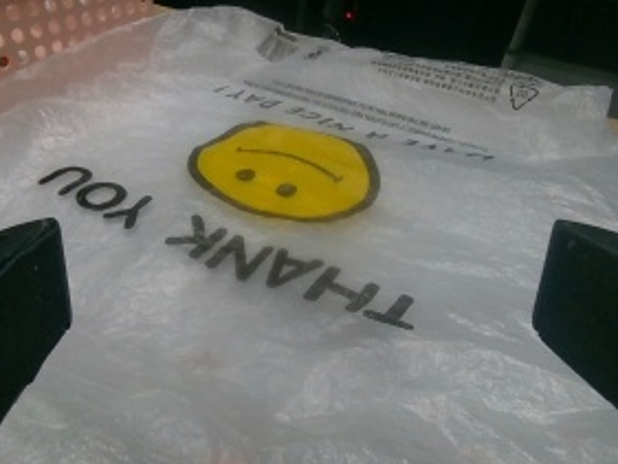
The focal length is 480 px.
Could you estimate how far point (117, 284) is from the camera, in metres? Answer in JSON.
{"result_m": 0.210}
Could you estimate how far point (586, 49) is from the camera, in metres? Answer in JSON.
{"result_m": 1.504}
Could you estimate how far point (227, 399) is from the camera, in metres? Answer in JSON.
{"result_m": 0.172}
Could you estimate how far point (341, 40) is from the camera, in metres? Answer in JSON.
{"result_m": 2.048}
